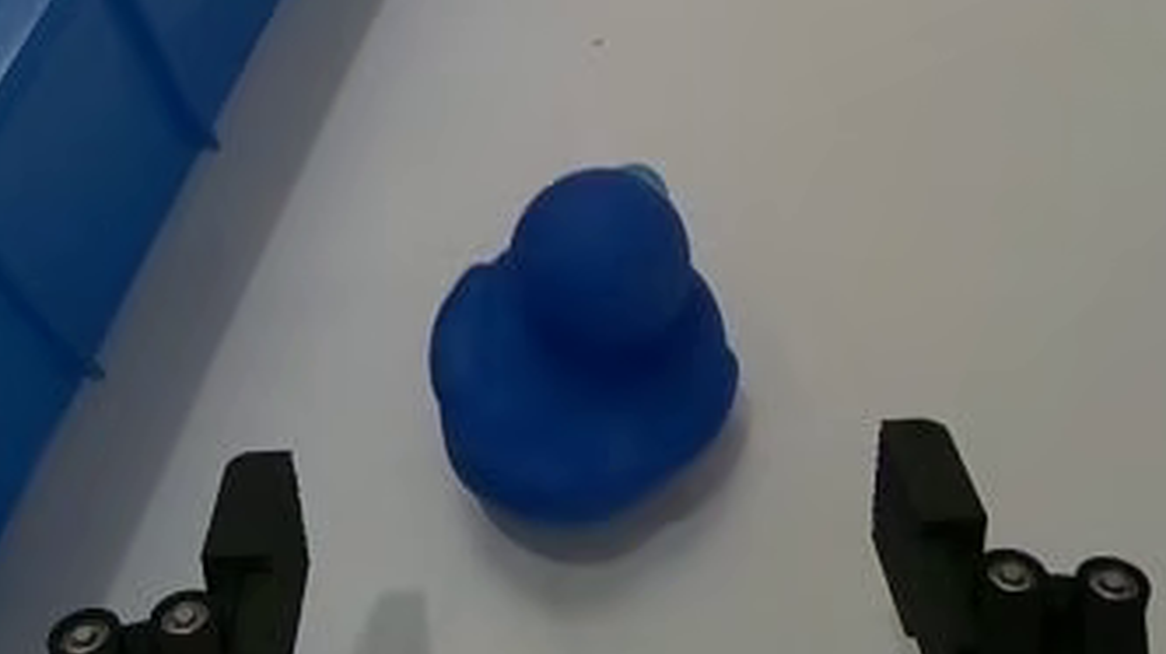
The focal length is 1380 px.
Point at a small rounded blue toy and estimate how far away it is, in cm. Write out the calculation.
Location: (579, 358)
Edge pixels: (517, 227), (635, 500)
Size in the image = √((635 − 517)² + (500 − 227)²) = 297 px
True size ≈ 4.3 cm
Depth = focal length × true size ÷ size in the image = 1380 × 4.3 ÷ 297 = 20.0 cm
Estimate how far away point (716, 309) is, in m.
0.213
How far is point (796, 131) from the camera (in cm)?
25.3
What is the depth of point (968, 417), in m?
0.220
